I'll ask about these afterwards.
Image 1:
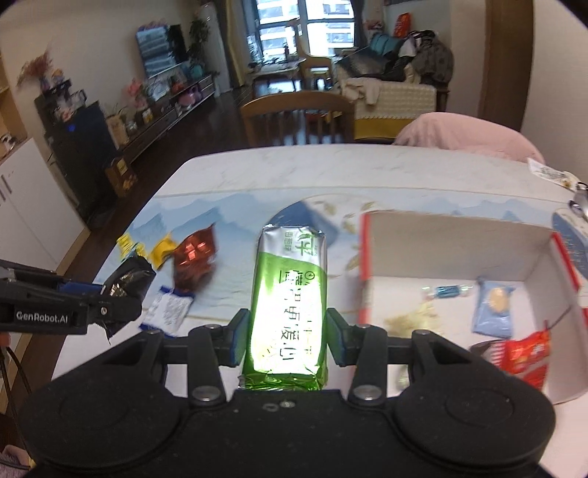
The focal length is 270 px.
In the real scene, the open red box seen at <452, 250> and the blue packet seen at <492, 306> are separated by 9.6 cm, point to point.
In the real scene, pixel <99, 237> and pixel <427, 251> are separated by 216.4 cm, point to point.
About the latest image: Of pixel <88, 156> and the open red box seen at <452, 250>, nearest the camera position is the open red box seen at <452, 250>.
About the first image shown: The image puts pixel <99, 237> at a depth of 173.8 cm.
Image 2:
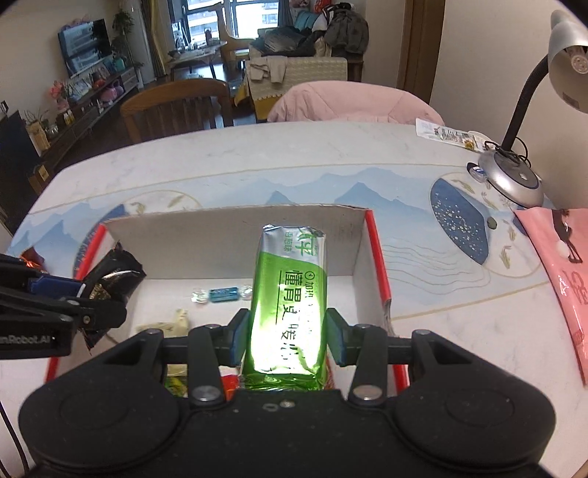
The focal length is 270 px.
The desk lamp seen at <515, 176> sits 40.0 cm from the camera.
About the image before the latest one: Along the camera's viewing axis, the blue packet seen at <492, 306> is 27.9 cm out.
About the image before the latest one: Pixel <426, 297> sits 32.4 cm from the camera.
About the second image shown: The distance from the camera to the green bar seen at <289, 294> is 14.2 cm.
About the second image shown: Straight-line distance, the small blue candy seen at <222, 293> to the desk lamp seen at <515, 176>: 57.7 cm.
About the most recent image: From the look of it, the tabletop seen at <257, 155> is 48.8 cm from the camera.
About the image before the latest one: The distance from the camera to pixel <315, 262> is 15.2 cm.
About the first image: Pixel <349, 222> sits 44.0 cm from the camera.
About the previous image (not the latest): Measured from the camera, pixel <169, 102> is 284.9 cm away.
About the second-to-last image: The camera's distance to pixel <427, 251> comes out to 31.1 cm.
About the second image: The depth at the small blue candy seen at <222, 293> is 30.2 cm.
